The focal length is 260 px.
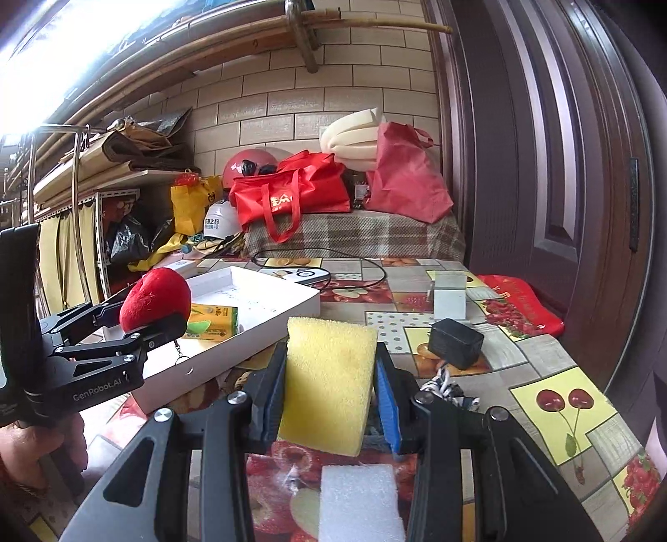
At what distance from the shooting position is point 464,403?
186 millimetres

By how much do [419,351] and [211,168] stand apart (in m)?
1.24

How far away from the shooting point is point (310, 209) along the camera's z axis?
792 mm

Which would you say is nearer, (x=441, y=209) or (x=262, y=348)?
(x=262, y=348)

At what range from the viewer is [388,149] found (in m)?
0.70

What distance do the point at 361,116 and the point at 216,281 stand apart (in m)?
0.68

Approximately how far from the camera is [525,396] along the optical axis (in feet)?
0.64

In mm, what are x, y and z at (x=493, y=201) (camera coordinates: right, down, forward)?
(528, -261, 680)

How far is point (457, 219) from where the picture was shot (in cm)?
80.6

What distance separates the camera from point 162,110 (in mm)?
990

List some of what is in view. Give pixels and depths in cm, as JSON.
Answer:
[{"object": "tray", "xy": [267, 333], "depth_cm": 30.9}, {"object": "yellow tissue pack", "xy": [210, 321], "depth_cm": 26.6}, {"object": "yellow sponge", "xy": [329, 375], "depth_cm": 10.3}, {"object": "ball", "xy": [155, 296], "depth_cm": 15.3}, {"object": "black charger", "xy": [456, 342], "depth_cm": 26.8}]

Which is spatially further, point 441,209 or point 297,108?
point 297,108

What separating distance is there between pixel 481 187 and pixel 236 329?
2.599ft

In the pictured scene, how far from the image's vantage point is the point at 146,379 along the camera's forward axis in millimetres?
182

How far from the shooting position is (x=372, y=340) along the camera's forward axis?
106 mm

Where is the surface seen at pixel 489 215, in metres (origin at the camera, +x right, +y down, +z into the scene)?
(0.512, -0.218, 0.696)

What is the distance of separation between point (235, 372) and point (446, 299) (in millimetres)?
321

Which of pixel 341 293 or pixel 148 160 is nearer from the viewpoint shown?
pixel 341 293
